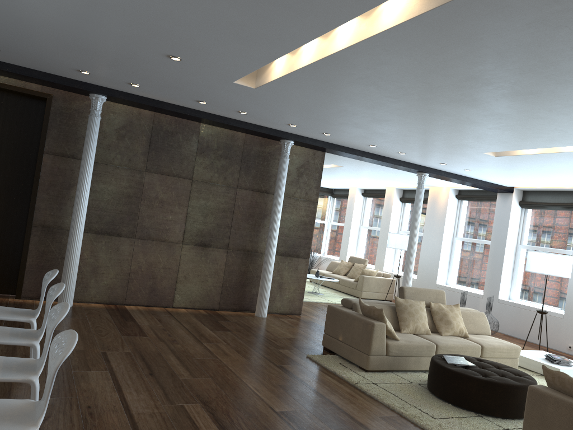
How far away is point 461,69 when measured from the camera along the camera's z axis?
4052 millimetres

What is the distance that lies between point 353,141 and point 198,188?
2.54m

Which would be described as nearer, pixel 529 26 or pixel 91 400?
pixel 529 26

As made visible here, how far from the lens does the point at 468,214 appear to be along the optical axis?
38.8 ft

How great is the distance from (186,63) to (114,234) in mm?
3203

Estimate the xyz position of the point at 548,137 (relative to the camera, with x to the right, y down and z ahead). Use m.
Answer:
(3.05, -0.90, 5.79)

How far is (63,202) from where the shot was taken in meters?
6.89

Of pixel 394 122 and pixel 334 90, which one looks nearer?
pixel 334 90

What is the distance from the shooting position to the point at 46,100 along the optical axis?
6.91 meters

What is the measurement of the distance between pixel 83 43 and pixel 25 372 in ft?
10.8

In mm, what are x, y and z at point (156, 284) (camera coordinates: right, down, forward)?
(-1965, 1057, 7528)

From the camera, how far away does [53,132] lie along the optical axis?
6.79m

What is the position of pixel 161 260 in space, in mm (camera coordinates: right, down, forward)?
(-1900, 684, 7539)

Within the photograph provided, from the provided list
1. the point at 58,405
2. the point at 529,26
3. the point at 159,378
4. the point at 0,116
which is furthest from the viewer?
the point at 0,116

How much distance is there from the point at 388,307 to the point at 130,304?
3755 mm

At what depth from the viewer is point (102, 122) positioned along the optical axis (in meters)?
7.06

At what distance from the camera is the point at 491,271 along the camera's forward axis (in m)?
10.6

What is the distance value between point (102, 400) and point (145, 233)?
3869mm

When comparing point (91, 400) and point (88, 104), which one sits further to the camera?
point (88, 104)

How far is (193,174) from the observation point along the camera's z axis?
7699mm

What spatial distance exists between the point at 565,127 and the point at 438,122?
51.9 inches

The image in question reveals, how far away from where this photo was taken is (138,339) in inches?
222

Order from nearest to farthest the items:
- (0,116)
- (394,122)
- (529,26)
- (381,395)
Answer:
(529,26), (381,395), (394,122), (0,116)
